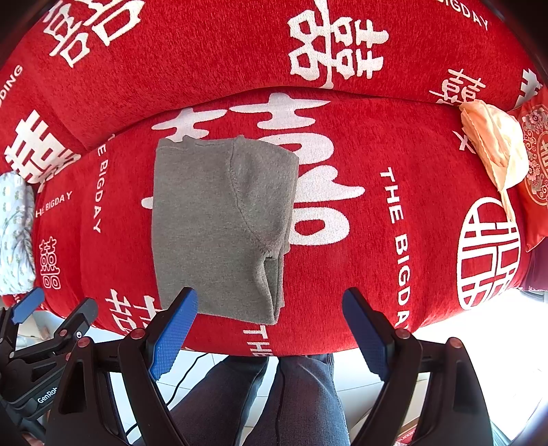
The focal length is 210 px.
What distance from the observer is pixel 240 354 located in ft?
1.41

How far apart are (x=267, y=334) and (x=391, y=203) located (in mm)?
368

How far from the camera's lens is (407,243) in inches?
14.59

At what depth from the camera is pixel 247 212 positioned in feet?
1.11

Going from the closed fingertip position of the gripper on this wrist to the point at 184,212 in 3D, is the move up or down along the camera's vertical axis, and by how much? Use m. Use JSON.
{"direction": "up", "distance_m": 0.073}

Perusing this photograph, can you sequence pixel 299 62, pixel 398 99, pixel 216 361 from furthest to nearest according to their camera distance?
pixel 216 361
pixel 398 99
pixel 299 62

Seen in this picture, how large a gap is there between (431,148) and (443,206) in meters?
0.15

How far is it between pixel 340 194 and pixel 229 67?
342 millimetres

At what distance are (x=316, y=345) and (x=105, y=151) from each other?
778mm

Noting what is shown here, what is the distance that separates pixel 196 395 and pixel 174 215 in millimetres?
401

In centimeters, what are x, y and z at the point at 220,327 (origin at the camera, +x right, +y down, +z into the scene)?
(-10.2, 19.6, 39.8)

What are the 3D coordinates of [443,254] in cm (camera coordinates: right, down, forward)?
(39.2, 4.7, 35.2)

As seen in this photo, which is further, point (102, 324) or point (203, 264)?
point (102, 324)

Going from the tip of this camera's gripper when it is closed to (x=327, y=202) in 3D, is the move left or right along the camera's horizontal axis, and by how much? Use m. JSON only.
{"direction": "right", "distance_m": 0.107}

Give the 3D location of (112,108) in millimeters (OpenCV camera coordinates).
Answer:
(-393, -314, 346)

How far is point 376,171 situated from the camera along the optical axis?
386mm

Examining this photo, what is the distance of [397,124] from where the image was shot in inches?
15.77

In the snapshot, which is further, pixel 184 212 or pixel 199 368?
pixel 199 368

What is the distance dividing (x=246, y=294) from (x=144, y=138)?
493 mm

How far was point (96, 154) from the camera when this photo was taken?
46.7 cm

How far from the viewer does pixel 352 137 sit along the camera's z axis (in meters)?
0.40

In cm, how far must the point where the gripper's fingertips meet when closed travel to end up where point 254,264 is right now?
19.6

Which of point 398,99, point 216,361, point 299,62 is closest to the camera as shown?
point 299,62

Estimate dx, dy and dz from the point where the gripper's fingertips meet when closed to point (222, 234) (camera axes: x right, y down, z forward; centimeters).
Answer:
(-7.8, -3.5, 21.2)

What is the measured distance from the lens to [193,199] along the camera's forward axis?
0.35 m

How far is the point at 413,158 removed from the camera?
1.272ft

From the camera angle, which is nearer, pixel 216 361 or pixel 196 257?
pixel 196 257
